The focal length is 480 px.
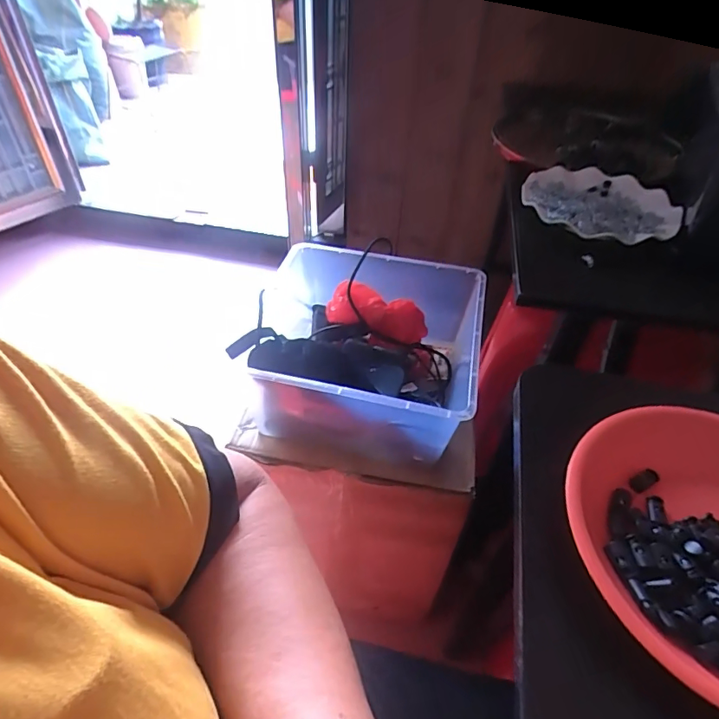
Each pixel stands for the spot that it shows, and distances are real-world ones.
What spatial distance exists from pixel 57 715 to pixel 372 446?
0.510 m

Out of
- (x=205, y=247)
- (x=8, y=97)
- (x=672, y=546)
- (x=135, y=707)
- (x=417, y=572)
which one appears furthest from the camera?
(x=205, y=247)

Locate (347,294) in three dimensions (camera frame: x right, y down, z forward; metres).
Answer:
(-0.018, -0.100, 0.752)

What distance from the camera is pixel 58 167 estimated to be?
1834 mm

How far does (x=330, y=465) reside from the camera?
2.089 ft

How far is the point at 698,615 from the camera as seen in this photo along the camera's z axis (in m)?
0.261

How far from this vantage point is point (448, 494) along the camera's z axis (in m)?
0.623

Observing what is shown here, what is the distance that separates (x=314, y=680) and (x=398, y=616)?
0.781 m

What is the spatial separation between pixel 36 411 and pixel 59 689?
3.74 inches

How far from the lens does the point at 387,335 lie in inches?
29.42

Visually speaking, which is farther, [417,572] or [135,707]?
[417,572]

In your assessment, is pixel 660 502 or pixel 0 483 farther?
pixel 660 502

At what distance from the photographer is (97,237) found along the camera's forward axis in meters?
1.947

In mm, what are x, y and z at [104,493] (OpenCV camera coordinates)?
(-105, 55, 198)

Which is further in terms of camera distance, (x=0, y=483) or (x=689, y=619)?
(x=689, y=619)

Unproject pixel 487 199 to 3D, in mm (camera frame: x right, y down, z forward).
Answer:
(352, -441, 1334)

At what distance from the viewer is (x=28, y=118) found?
1.623 metres

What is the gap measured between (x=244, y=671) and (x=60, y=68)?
9.047ft

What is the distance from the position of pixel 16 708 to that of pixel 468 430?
58.5 cm

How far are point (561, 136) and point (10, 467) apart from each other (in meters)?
0.941

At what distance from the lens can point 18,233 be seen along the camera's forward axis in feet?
6.289

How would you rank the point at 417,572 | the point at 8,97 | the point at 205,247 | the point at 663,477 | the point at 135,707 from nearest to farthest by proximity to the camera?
1. the point at 135,707
2. the point at 663,477
3. the point at 417,572
4. the point at 8,97
5. the point at 205,247

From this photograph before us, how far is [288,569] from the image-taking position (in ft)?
0.838
